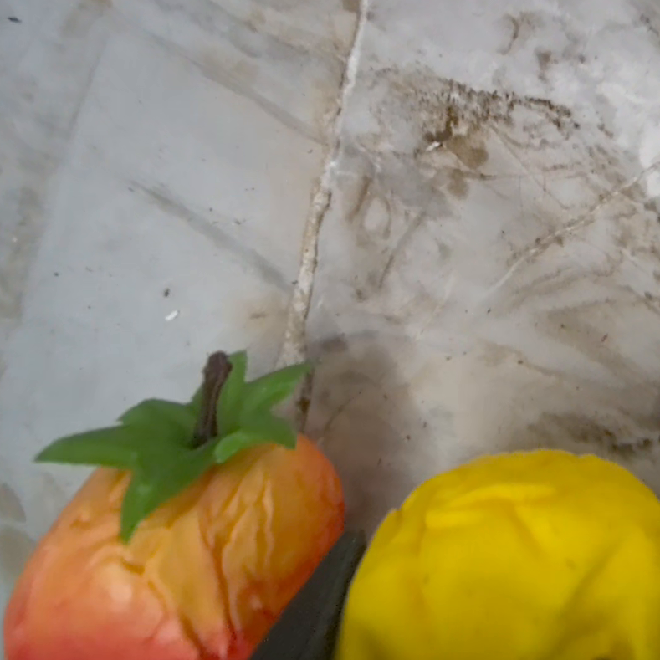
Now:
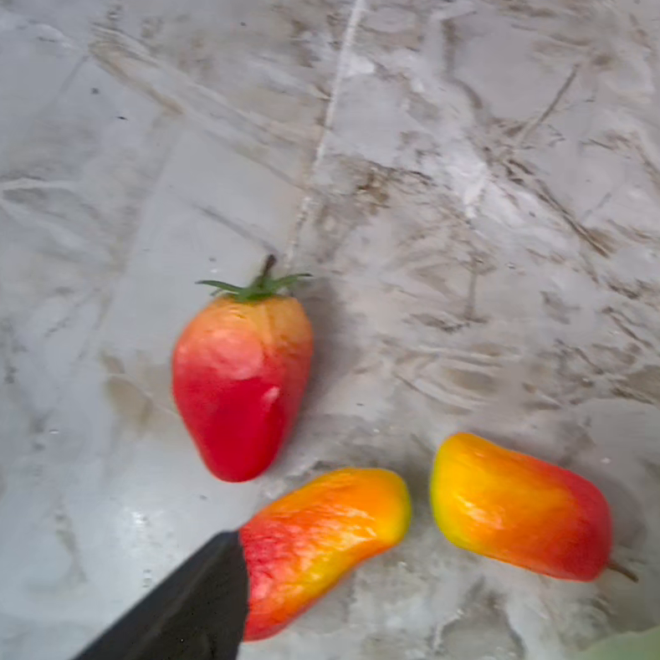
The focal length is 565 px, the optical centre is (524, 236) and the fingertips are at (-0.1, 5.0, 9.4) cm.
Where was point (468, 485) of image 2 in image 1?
out of view
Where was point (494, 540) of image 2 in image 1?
out of view
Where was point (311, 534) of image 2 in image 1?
out of view
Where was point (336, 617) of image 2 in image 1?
out of view
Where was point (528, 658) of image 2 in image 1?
out of view
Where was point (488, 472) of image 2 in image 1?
out of view
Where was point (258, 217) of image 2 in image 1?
[244, 204]
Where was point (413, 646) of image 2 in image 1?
out of view
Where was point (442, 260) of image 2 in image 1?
[600, 293]
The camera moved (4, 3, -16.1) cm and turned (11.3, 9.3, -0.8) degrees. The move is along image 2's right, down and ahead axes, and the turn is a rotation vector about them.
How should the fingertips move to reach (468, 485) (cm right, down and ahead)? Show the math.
Same point in image 1: out of view, so can't triangulate
Estimated depth ≈ 22.7 cm
Right of the camera ≈ -2.2 cm
Down from the camera ≈ 9.4 cm
From the fingertips = (right, down, depth) - fingertips = (-2.2, 9.4, 22.7) - (-0.1, 5.0, 9.4) = (-2.1, 4.4, 13.3) cm
If I closed now, would that point be between the fingertips? no
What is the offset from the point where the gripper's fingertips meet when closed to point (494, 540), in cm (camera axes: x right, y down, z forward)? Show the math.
Same point in image 1: out of view, so can't triangulate
Estimated depth ≈ 22.2 cm
Right of the camera ≈ -1.2 cm
Down from the camera ≈ 11.2 cm
From the fingertips = (right, down, depth) - fingertips = (-1.2, 11.2, 22.2) - (-0.1, 5.0, 9.4) = (-1.1, 6.2, 12.8) cm
If I closed now, would that point be between the fingertips? no
